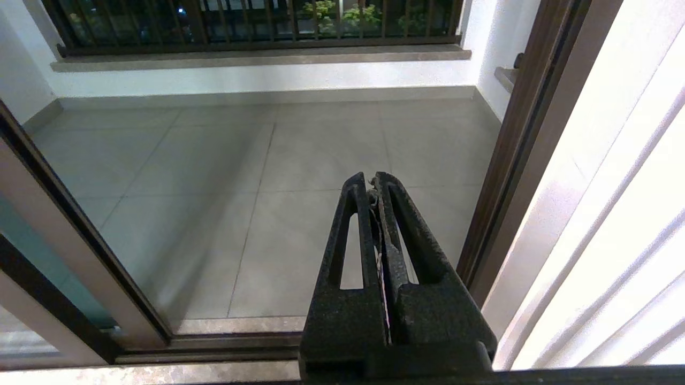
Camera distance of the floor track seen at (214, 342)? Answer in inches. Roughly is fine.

38 inches

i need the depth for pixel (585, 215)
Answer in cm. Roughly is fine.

43 centimeters

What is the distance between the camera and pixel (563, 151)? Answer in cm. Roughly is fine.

45 centimeters

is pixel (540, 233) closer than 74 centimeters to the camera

yes

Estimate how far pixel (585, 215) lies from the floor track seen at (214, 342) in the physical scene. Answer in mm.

955 millimeters

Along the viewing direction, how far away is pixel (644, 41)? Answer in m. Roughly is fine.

0.32 meters

